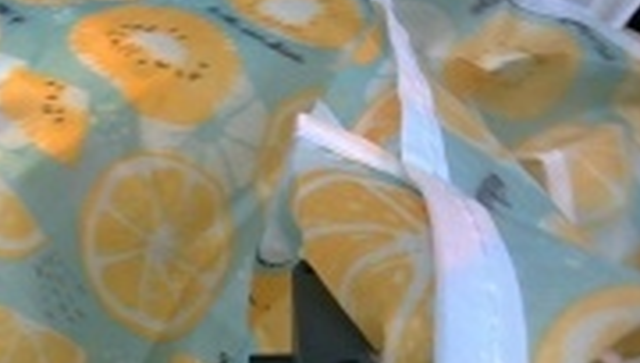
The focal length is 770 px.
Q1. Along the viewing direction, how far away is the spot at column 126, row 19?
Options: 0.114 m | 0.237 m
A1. 0.237 m

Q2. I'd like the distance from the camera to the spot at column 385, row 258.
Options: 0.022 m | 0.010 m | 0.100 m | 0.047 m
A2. 0.100 m

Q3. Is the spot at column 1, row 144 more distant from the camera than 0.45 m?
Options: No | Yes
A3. No

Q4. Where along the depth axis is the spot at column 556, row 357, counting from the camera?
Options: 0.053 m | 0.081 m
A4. 0.081 m

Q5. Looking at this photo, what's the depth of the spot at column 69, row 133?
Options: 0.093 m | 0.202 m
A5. 0.202 m

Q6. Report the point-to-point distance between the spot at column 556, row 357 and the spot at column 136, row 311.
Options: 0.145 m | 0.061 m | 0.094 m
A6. 0.145 m

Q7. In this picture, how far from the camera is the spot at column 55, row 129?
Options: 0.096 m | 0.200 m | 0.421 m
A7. 0.200 m

